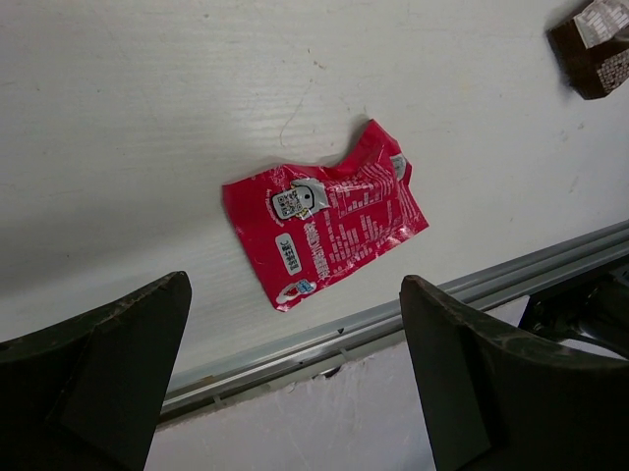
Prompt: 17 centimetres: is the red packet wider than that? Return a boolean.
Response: False

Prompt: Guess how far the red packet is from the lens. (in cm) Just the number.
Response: 19.5

